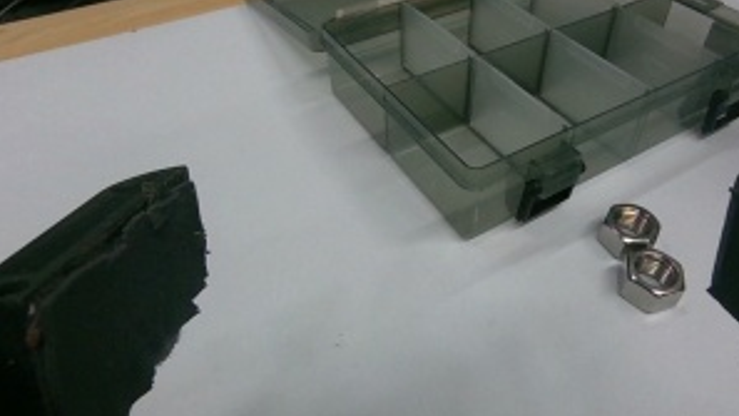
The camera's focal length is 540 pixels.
Tell which is farther away: the small nut at [630, 227] or the dark translucent compartment box at [531, 68]. Reply in plain English.
The dark translucent compartment box, it's more distant.
